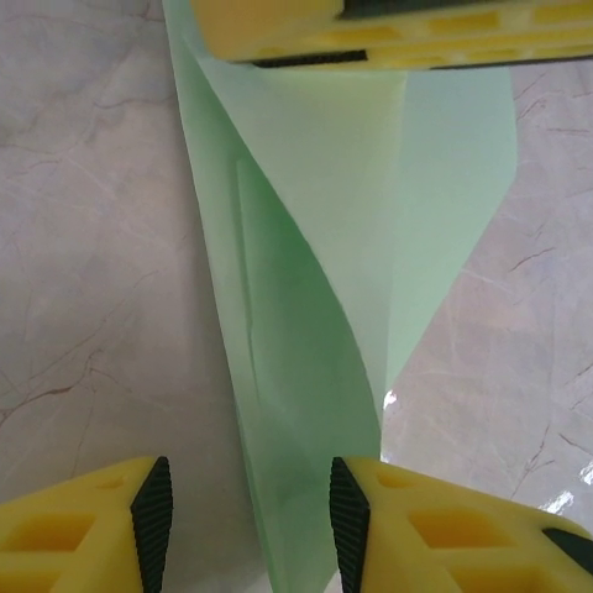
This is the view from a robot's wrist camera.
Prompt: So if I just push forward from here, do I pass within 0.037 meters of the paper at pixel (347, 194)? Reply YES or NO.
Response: NO.

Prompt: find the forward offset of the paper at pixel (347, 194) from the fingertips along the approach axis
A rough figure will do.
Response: Approximately 0.04 meters.

